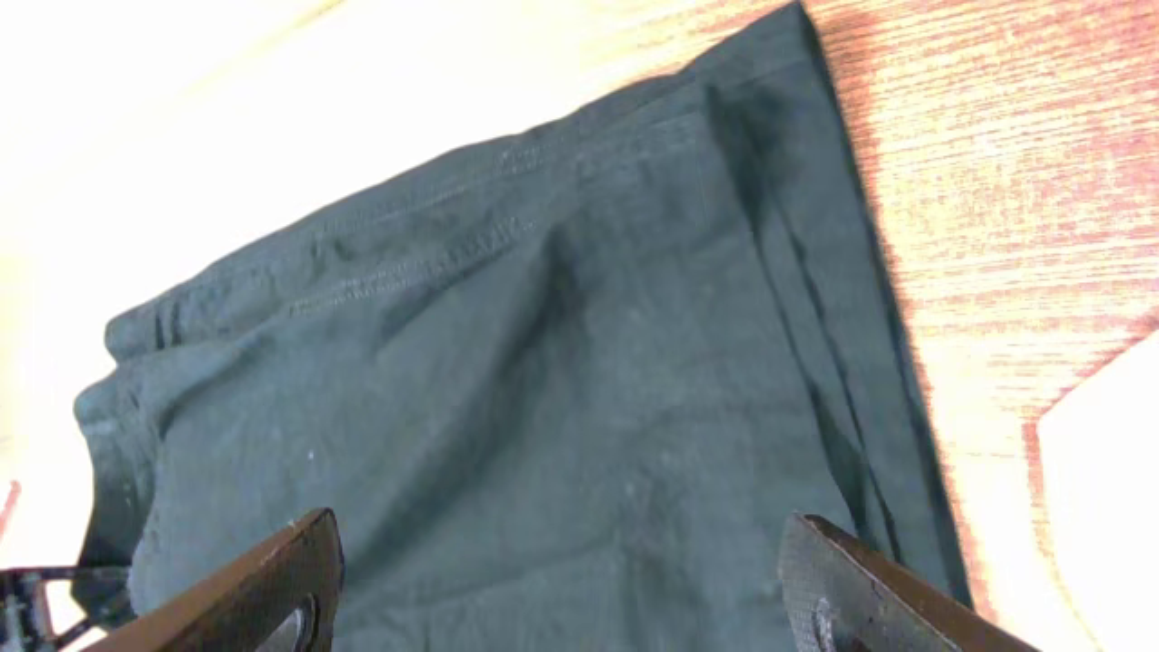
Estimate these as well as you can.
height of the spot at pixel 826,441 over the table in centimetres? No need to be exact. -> 0
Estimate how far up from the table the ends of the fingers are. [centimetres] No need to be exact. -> 14
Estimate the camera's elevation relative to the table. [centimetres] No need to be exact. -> 23
